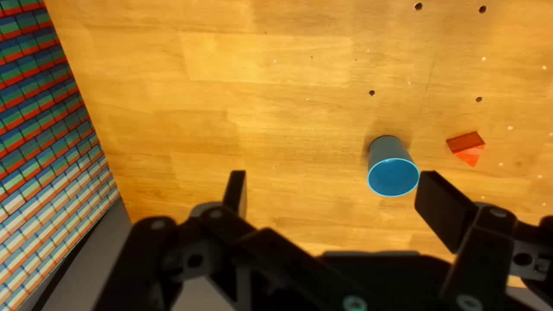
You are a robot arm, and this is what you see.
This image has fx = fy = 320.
Would you say the point at (334, 14) lies more than 35 cm from where the camera is? Return a boolean.
=> True
For the point at (252, 144) and the point at (369, 284), whose distance to the camera is larger?
=> The point at (252, 144).
Is the point at (81, 125) more distant from the camera than 170 cm? Return a boolean.
=> False
depth of the point at (65, 71) relative to the point at (103, 70), how much more
A rough figure will do.
=> ~23 cm.
